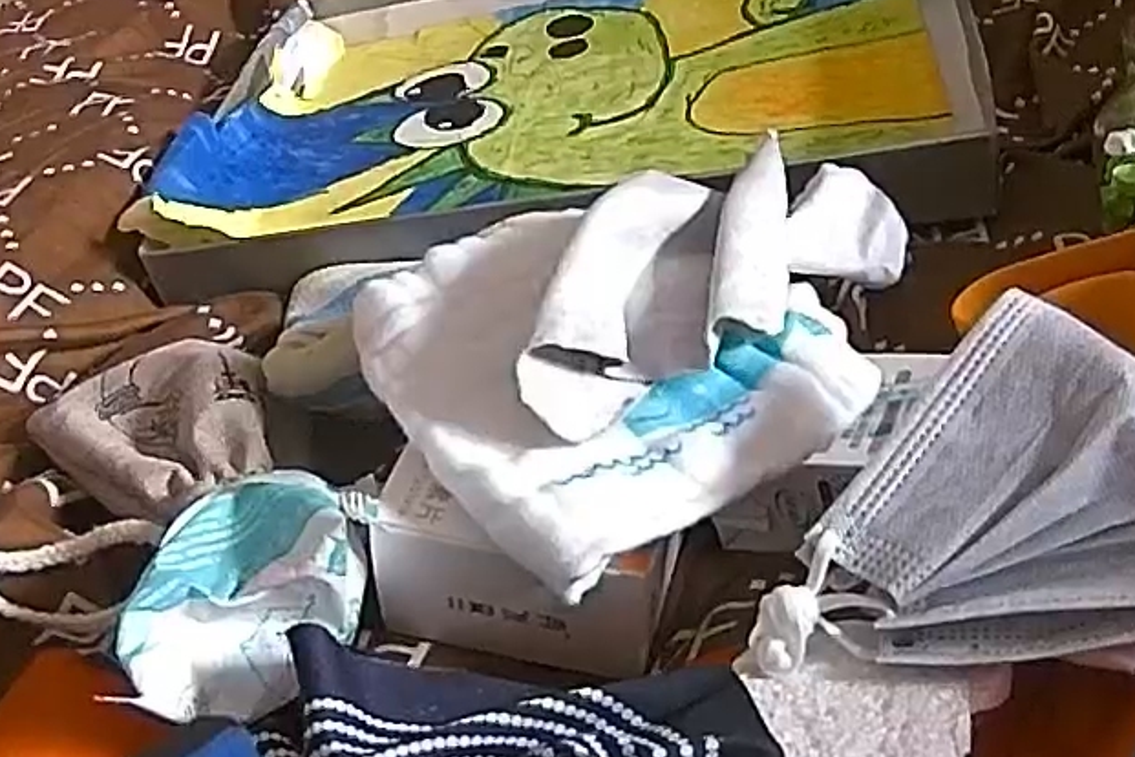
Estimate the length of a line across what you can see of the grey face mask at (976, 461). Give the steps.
Physical size ≈ 7.5 cm
Opposite edges: (958, 350), (1010, 660)
Size in the image = √((1010 − 958)² + (660 − 350)²) = 314 px
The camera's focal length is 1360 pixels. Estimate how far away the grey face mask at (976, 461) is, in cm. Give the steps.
Depth = focal length × physical size / size in the image = 1360 × 7.5 / 314 = 32.5 cm
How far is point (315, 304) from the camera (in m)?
0.526
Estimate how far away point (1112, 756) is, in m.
0.280
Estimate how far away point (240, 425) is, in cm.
39.3
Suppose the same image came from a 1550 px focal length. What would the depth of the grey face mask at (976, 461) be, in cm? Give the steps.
Depth = focal length × physical size / size in the image = 1550 × 7.5 / 314 = 37.0 cm
